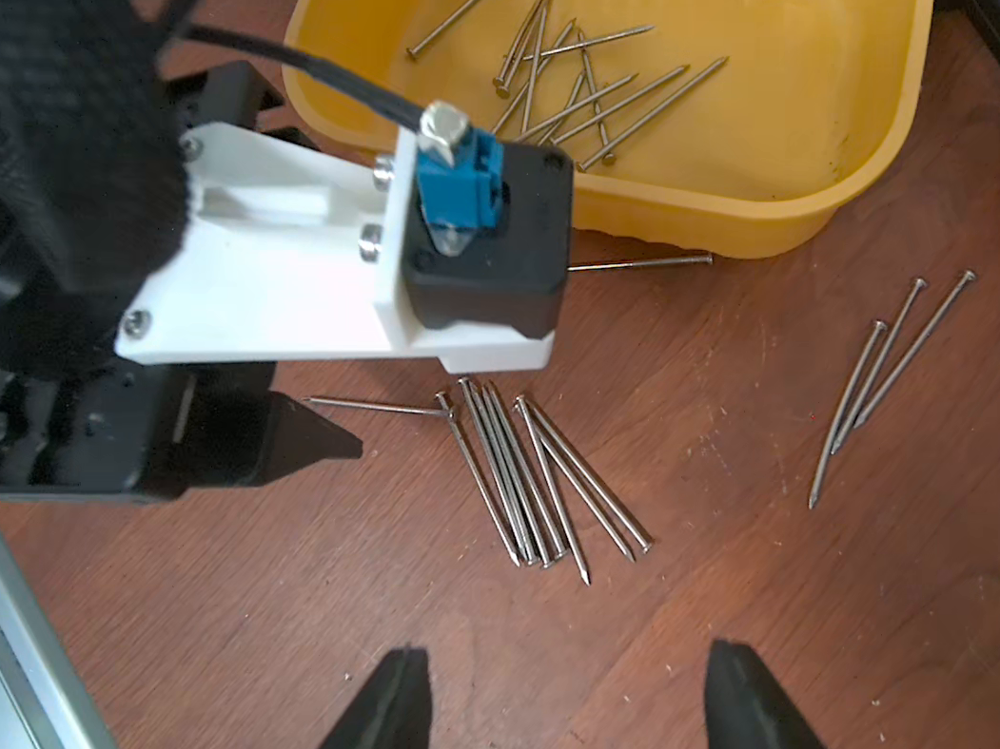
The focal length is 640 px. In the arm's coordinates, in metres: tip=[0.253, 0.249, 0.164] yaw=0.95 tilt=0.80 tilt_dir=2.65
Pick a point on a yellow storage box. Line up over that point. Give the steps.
Yellow storage box: pixel (914, 60)
Going straight down, the gripper lands at: (628, 607)
Error right in the picture: about 0.104 m
Error up in the picture: about 0.166 m
Picture right, in the arm's axes = (cos(yaw), sin(yaw)) = (cos(0.95), sin(0.95)) = (0.582, 0.813)
Picture up, in the arm's axes = (-sin(yaw), cos(yaw)) = (-0.813, 0.582)
Move = error right * picture right + error up * picture up = 0.104 * (0.582, 0.813) + 0.166 * (-0.813, 0.582) = (-0.074, 0.181) m
New position = tip + move = (0.253, 0.249) + (-0.074, 0.181) = (0.179, 0.430) m
Distance to move = sqrt((-0.074)^2 + 0.181^2) = 0.196 m
Lined up before moving (within 0.02 m)? 0.196 >= 0.02, so no
